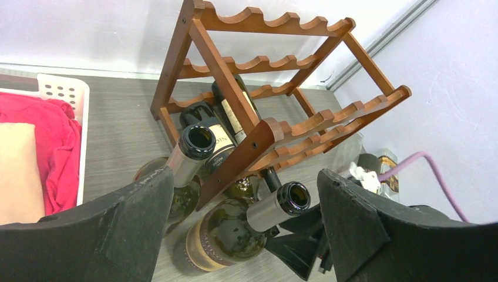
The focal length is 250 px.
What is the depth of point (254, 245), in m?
0.27
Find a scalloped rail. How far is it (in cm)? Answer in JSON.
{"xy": [248, 22], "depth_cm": 40.4}
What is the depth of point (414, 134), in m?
0.74
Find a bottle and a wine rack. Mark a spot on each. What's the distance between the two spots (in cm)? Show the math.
Bottle: at (224, 241), depth ~ 27.0 cm
Wine rack: at (262, 152), depth ~ 29.1 cm
Gap in the image plane ~ 10.3 cm
Depth gap = 29.1 - 27.0 = 2.1 cm
Distance = sqrt(gap in the image plane**2 + depth gap**2) = sqrt(10.3**2 + 2.1**2) = 10.5 cm
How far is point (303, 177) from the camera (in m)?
0.64
